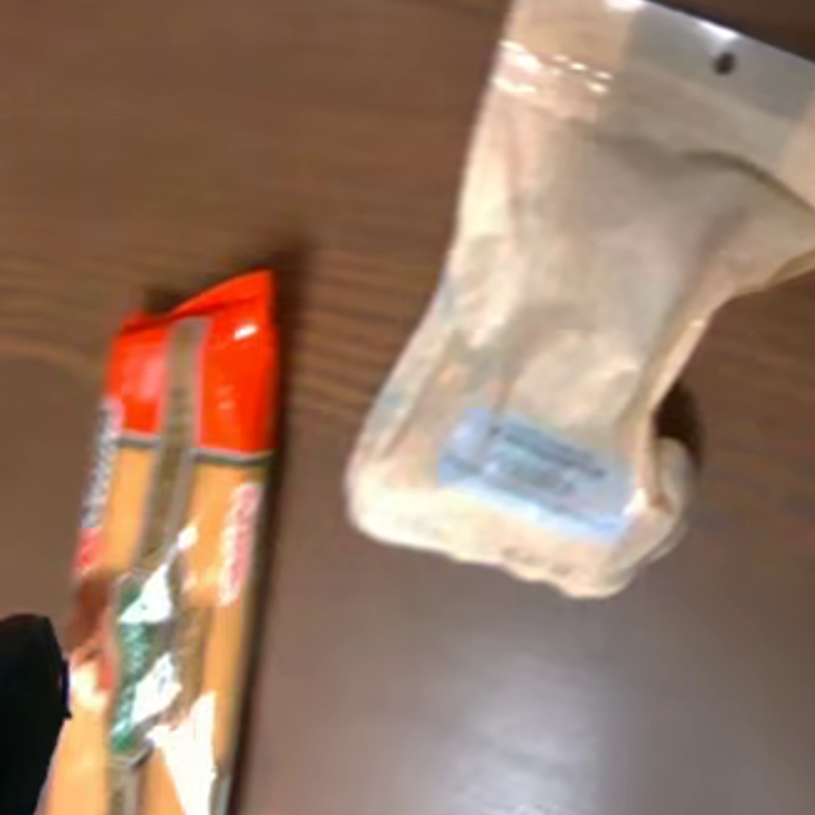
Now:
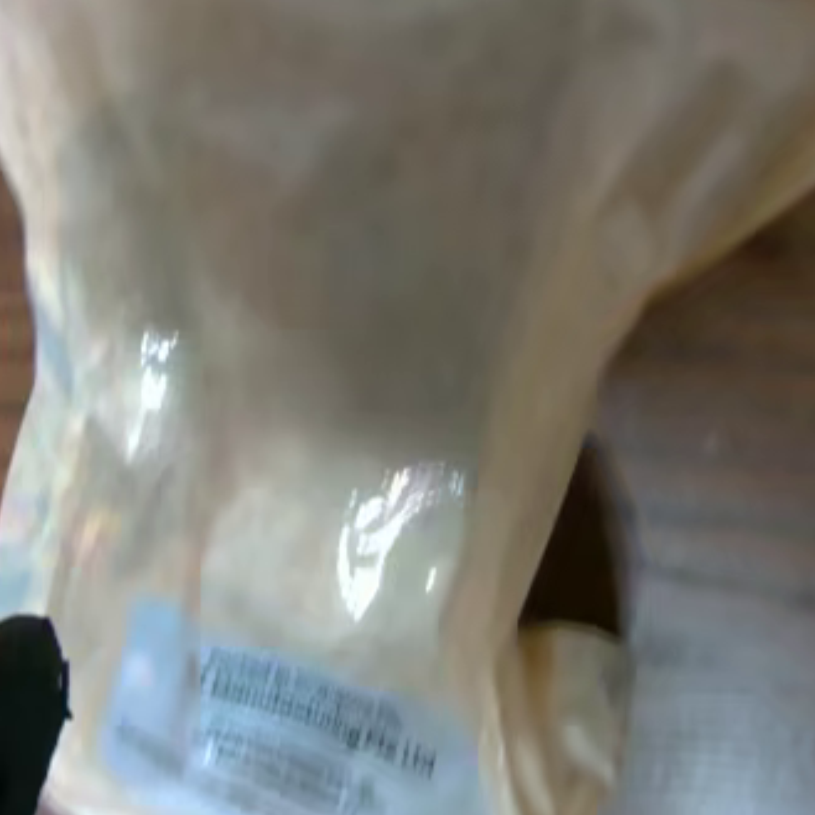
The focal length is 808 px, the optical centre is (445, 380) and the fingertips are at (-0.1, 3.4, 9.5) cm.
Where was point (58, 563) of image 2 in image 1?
[426, 387]
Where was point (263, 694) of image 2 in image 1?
[529, 443]
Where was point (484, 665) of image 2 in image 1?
[636, 434]
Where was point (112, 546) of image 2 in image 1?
[460, 380]
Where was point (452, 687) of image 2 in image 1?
[619, 447]
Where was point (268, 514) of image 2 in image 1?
[549, 367]
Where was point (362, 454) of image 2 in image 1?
[598, 349]
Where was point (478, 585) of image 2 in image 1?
[639, 405]
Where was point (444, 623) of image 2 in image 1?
[620, 423]
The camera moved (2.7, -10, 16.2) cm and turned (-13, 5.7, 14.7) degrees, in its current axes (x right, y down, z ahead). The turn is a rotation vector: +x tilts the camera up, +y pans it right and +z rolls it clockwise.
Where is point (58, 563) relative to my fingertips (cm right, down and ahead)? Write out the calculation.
Match in image 1: (426, 387)
Lens distortion: small
Without the rotation = (426, 387) rotated by (13, -5.7, -14.7) degrees = (323, 217)
Disparity in y = 217 - 563 = -346 px
Pixels from centre = 217 - 380 = -163 px
Depth = (focal length * move down - pixels from centre * move ahead) / disparity = (808 * (-10) - (-163) * 16.2) / (-346) = (-8080 - (-2640.6)) / (-346) = -5439.4 / (-346) = 15.7 cm
Right of the camera = (x - centre x) * depth / focal length = (58 - 445) * 15.7 / 808 = -7.5 cm
Down from the camera = (y - centre y) * depth / focal length = (563 - 380) * 15.7 / 808 = 3.6 cm
From the fingertips = (right, down, depth) - fingertips = (-7.5, 3.6, 15.7) - (-0.1, 3.4, 9.5) = (-7.4, 0.2, 6.2) cm
If I closed now, would that point be between the fingertips? no
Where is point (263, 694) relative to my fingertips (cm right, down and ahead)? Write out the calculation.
Match in image 1: (529, 443)
Lens distortion: small
Without the rotation = (529, 443) rotated by (13, -5.7, -14.7) degrees = (439, 247)
Disparity in y = 247 - 694 = -447 px
Pixels from centre = 247 - 380 = -133 px
Depth = (focal length * move down - pixels from centre * move ahead) / disparity = (808 * (-10) - (-133) * 16.2) / (-447) = (-8080 - (-2154.6)) / (-447) = -5925.4 / (-447) = 13.3 cm
Right of the camera = (x - centre x) * depth / focal length = (263 - 445) * 13.3 / 808 = -3.0 cm
Down from the camera = (y - centre y) * depth / focal length = (694 - 380) * 13.3 / 808 = 5.2 cm
From the fingertips = (right, down, depth) - fingertips = (-3.0, 5.2, 13.3) - (-0.1, 3.4, 9.5) = (-2.9, 1.8, 3.8) cm
If I closed now, would that point be between the fingertips? no
